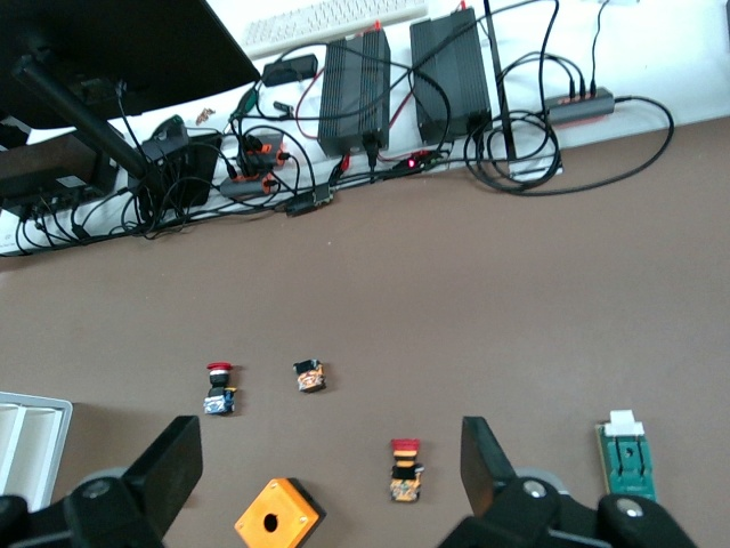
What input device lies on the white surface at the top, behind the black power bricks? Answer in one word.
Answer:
Keyboard
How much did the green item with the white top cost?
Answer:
I can't tell from a photo.
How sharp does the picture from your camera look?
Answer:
It is fairly clear overall, though a little soft and grainy in the fine details.
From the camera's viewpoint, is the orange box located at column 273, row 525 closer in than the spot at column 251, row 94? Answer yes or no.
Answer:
yes
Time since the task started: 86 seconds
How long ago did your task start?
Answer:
My task started 86 seconds ago.
